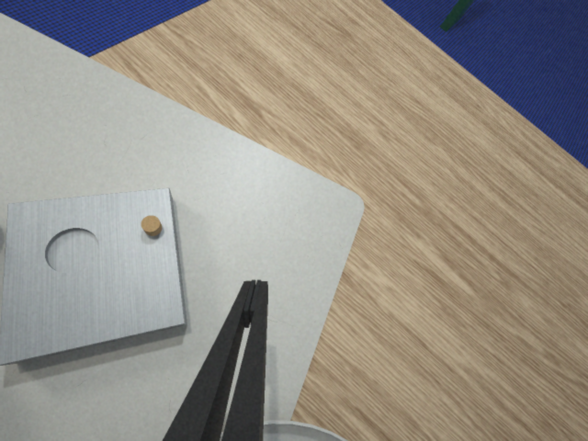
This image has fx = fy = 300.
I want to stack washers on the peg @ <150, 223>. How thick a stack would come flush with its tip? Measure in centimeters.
1.0 centimetres
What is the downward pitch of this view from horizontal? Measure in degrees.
65°
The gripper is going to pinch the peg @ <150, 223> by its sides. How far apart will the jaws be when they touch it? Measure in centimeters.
1.2 centimetres
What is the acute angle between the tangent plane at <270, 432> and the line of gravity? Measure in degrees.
63°
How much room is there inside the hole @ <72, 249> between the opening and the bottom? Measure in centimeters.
0.3 centimetres
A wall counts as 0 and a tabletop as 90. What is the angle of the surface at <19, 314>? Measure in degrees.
90°
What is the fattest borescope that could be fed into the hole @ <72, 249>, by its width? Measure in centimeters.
3.1 centimetres
